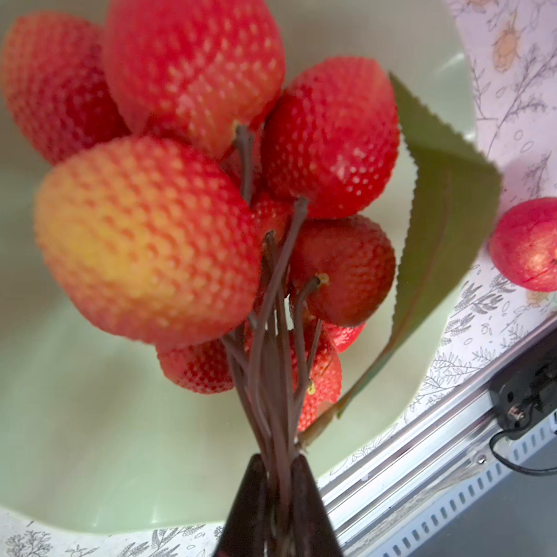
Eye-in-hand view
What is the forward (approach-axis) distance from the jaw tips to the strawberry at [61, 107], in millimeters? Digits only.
30
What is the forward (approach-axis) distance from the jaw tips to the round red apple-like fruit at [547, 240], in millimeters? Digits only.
108
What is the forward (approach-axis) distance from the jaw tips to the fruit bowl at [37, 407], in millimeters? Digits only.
33
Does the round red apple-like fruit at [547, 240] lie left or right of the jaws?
right
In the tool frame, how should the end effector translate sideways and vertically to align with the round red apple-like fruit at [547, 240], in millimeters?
154 to the right; 31 up
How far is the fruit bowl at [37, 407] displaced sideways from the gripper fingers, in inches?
3.9 to the left
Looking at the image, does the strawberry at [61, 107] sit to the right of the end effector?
No
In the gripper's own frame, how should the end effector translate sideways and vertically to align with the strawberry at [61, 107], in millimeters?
55 to the left; 91 up
